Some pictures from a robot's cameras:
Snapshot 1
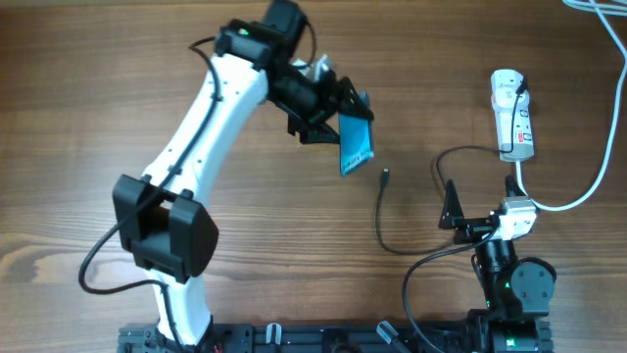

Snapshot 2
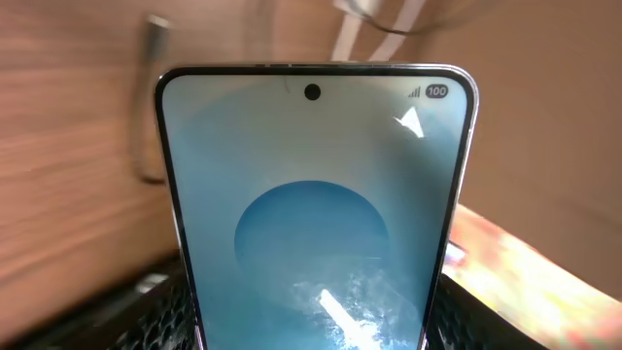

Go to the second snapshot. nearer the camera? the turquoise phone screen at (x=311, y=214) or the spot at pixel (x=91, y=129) turquoise phone screen at (x=311, y=214)
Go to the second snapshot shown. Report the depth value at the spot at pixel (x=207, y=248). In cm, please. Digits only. 8.7
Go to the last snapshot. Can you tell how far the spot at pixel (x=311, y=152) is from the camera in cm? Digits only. 7.6
